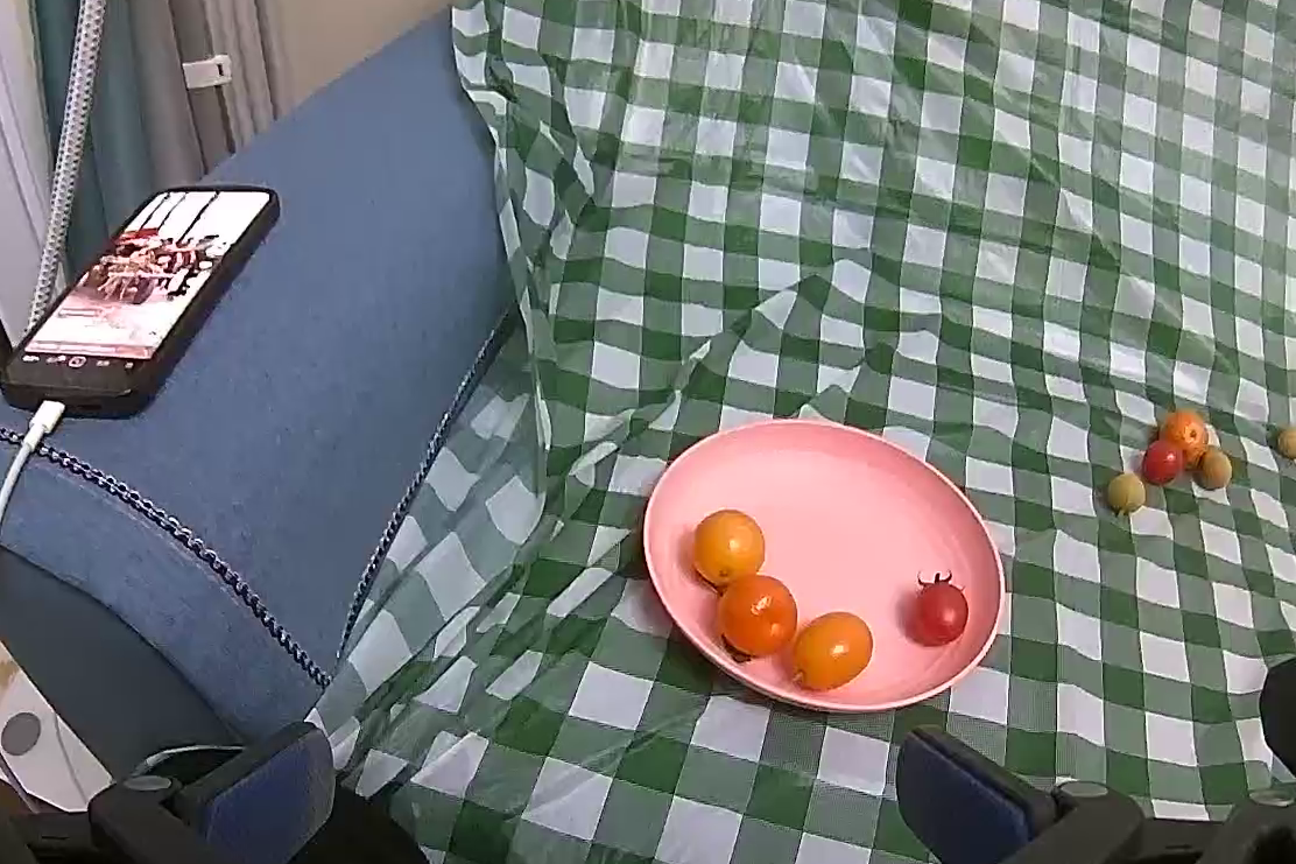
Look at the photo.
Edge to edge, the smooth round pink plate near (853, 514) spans 20cm.
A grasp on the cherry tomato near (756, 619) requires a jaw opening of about 4cm.
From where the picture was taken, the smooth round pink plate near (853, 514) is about 49cm away.
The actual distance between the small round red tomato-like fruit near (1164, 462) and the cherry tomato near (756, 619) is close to 35cm.
